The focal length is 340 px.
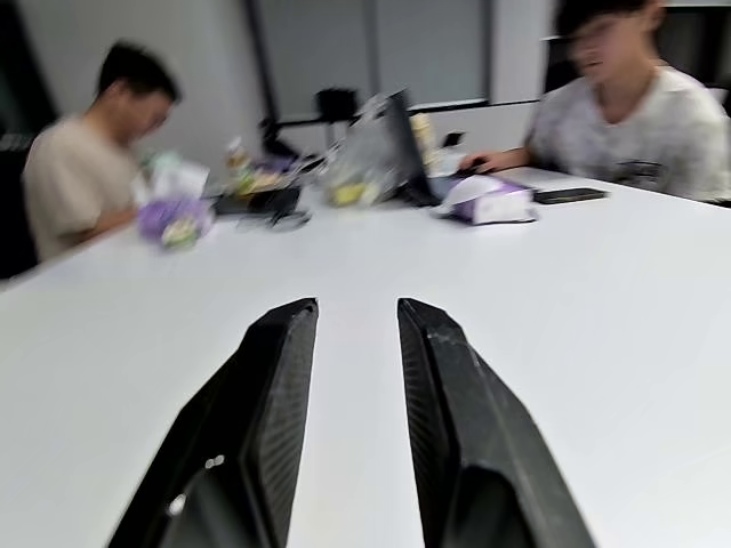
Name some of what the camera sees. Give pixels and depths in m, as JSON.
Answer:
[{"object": "laptop", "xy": [408, 150], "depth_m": 0.785}]

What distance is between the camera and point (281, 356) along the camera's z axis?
0.223ft

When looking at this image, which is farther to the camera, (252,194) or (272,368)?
(252,194)

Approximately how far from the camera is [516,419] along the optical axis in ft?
0.189

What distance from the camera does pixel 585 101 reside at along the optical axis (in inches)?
34.12

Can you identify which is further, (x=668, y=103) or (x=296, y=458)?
(x=668, y=103)

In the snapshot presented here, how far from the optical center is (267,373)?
64 millimetres

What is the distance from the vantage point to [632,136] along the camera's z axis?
2.623 feet

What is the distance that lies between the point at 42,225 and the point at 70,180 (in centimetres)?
15.1

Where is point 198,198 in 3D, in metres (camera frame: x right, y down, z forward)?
(-0.338, -0.190, 0.690)

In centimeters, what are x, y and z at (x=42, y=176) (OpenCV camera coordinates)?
(-82.8, -29.8, 87.3)

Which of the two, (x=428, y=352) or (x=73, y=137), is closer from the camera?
(x=428, y=352)

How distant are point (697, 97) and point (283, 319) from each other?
1.058 m

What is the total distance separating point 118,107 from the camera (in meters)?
0.981

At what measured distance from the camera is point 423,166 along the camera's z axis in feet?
2.534

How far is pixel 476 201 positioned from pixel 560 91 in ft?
1.978

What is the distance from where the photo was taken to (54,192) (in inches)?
34.72

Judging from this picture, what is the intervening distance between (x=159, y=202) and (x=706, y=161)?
114.1 centimetres
